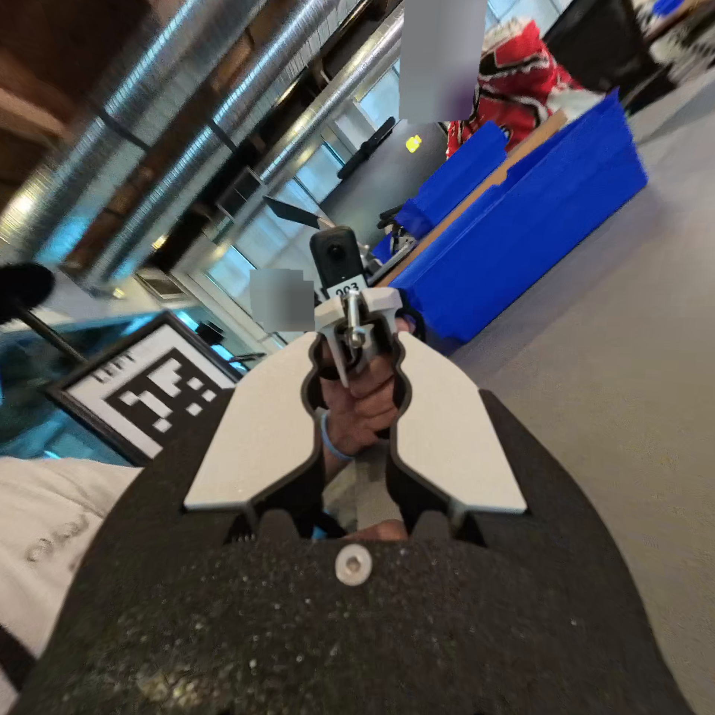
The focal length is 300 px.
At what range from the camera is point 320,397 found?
0.358 feet

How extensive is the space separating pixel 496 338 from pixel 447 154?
1454 millimetres

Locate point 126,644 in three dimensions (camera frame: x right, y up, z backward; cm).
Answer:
(-3.1, -3.9, -4.1)

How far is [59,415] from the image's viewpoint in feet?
11.51

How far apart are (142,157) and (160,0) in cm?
98.5

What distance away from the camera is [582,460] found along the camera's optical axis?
15.8 centimetres

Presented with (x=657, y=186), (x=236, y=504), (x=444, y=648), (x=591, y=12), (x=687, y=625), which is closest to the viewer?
(x=444, y=648)

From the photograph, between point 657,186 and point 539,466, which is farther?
point 657,186

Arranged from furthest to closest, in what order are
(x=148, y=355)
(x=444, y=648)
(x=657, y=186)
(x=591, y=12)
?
1. (x=591, y=12)
2. (x=148, y=355)
3. (x=657, y=186)
4. (x=444, y=648)

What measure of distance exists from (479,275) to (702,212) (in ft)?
0.56

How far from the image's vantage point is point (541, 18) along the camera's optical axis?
13.592 ft

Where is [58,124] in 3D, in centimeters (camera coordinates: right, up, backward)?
(-230.2, 179.5, -230.8)

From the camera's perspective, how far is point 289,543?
0.05 metres

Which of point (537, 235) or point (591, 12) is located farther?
point (591, 12)

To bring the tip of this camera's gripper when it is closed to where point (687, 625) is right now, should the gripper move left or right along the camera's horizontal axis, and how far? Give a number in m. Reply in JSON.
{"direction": "right", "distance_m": 0.104}

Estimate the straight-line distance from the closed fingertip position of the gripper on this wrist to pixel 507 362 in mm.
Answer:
192

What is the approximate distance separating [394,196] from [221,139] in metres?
1.95

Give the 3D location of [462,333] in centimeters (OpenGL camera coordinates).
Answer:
(12.6, 2.9, -36.1)

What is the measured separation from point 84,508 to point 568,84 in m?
1.67

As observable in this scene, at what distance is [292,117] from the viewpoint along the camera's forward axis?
4191mm

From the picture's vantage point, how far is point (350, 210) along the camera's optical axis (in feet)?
12.43

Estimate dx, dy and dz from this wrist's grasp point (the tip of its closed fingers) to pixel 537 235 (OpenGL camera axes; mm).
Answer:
(202, 126, -192)

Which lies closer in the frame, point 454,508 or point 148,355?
point 454,508

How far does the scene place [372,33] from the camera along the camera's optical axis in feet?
13.15

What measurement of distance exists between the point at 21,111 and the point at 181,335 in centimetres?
282.0

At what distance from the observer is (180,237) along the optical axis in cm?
437.6

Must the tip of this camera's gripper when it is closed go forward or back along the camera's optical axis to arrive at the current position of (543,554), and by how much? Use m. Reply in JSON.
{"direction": "back", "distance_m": 0.089}
